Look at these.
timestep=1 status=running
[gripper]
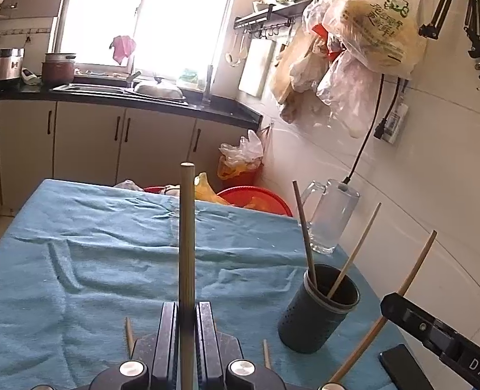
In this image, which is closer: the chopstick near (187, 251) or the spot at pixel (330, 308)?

chopstick near (187, 251)

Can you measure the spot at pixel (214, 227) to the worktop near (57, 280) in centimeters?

32.8

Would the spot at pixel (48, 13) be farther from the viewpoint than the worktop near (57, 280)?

Yes

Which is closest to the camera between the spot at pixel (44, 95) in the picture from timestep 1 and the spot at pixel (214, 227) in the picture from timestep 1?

spot at pixel (214, 227) in the picture from timestep 1

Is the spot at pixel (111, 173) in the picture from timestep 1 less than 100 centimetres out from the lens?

No

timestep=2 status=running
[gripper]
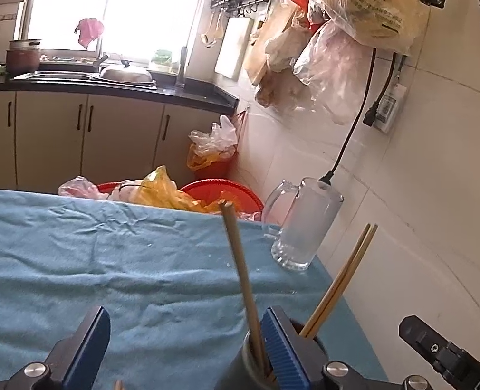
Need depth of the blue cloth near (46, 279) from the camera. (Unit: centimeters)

29.5

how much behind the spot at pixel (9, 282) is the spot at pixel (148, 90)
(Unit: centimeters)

102.8

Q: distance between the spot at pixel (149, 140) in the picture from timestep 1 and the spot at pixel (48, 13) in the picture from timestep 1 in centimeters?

123.5

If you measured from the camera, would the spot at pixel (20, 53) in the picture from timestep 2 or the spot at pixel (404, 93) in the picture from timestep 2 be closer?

spot at pixel (404, 93) in the picture from timestep 2

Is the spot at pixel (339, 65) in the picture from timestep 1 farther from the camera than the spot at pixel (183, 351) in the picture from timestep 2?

Yes

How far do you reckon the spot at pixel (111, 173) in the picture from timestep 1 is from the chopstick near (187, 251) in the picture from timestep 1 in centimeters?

152.7

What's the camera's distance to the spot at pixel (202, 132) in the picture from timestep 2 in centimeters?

142.6

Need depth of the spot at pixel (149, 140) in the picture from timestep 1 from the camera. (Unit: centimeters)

145.7

